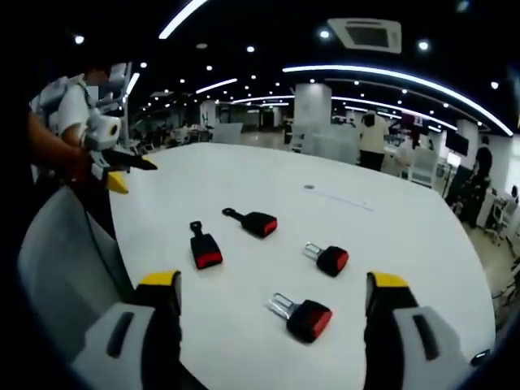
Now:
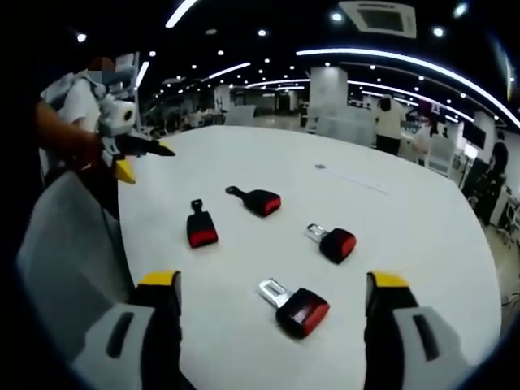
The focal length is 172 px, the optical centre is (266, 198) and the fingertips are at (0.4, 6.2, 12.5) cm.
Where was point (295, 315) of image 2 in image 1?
[303, 323]
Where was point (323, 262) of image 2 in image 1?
[321, 276]
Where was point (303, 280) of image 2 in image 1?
[305, 293]
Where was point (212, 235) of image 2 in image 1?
[217, 256]
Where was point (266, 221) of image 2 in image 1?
[264, 242]
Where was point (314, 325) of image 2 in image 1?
[321, 330]
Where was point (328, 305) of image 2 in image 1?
[331, 313]
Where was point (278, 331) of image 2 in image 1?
[289, 337]
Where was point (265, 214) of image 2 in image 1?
[263, 236]
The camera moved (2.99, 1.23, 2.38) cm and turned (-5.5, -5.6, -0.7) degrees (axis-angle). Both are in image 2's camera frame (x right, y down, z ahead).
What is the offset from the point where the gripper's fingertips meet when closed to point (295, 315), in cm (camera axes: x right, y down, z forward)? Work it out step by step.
In image 1: (303, 323)
Lens distortion: too large to triangulate
Estimated depth ≈ 14.3 cm
Right of the camera ≈ 2.9 cm
Down from the camera ≈ 11.9 cm
Offset = (right, down, depth) − fingertips = (2.9, 11.9, 14.3) − (0.4, 6.2, 12.5) = (2.5, 5.7, 1.8) cm
Between the fingers? no
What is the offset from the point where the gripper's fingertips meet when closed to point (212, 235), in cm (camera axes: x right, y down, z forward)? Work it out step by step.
In image 1: (217, 256)
Lens distortion: small
Without the rotation = (217, 256) rotated by (5.5, 5.6, 0.7) degrees = (235, 237)
Parallax in x = 235 − 212 = 23 px
Pixels from centre = 235 − 266 = -31 px
Depth = (focal length × move right − pixels from centre × move ahead) / parallax = (172 × 2.99 − (-31) × 2.38) / 23 = (514.28 − (-73.78)) / 23 = 588.06 / 23 = 25.6 cm
Right of the camera ≈ -8.6 cm
Down from the camera ≈ 5.8 cm
Offset = (right, down, depth) − fingertips = (-8.6, 5.8, 25.6) − (0.4, 6.2, 12.5) = (-9.0, -0.4, 13.1) cm
Between the fingers? no
